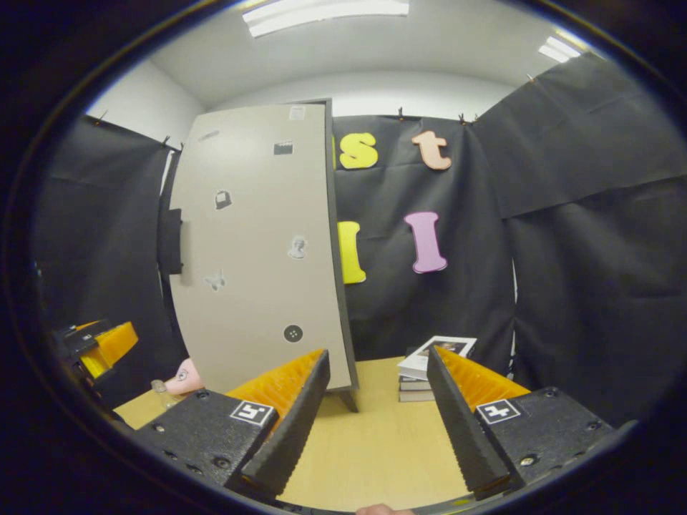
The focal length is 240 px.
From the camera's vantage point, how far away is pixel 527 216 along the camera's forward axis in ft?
2.374

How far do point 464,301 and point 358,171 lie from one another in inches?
32.62

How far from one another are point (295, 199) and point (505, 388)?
0.460m

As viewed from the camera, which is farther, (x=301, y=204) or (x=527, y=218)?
(x=527, y=218)

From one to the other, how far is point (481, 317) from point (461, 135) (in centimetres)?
106.4

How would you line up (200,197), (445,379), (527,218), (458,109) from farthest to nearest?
1. (458,109)
2. (527,218)
3. (200,197)
4. (445,379)

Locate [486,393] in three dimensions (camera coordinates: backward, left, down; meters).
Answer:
(-0.073, -0.064, 0.073)

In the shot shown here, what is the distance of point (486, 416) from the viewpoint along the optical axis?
52 millimetres

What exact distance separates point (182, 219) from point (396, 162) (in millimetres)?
945

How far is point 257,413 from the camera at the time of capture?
0.064 metres

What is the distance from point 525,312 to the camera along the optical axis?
30.13 inches

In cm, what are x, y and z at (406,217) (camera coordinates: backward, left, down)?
(-94.3, -26.9, -19.9)

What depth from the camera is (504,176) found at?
79.8cm

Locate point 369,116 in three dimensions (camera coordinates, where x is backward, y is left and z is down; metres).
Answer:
(-1.020, -0.111, -0.867)

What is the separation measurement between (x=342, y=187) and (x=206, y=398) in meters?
1.022

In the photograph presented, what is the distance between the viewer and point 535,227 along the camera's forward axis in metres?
0.688

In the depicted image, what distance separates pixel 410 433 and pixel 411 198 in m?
1.003

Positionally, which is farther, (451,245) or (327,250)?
(451,245)

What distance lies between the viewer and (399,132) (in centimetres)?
100.6

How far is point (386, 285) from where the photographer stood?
947mm

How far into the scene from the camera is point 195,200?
370 mm

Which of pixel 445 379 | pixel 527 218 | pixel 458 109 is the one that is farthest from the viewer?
pixel 458 109

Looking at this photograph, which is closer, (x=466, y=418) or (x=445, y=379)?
(x=466, y=418)
